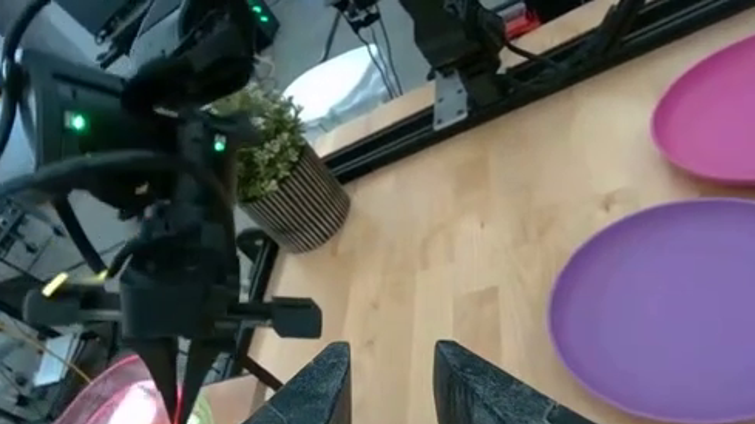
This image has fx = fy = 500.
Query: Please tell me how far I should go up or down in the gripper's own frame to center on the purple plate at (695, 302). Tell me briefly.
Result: It's 9.1 cm down.
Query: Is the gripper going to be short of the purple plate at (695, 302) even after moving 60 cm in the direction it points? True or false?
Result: false
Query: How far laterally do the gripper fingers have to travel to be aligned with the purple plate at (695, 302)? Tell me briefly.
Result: Roughly 25.6 cm right.
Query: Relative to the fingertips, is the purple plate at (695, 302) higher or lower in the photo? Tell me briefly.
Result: In the photo, the purple plate at (695, 302) appears higher than the fingertips.
